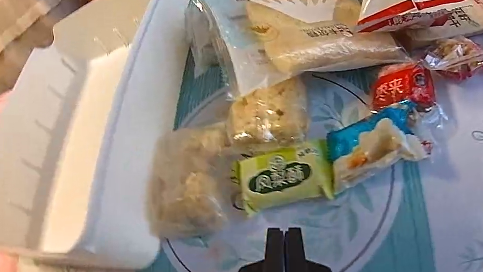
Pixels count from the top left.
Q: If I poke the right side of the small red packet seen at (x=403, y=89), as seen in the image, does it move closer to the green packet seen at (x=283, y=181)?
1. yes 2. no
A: 1
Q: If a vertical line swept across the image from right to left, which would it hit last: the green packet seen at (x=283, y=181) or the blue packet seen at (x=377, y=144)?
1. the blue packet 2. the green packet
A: 2
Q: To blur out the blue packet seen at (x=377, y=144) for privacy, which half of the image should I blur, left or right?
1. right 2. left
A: 1
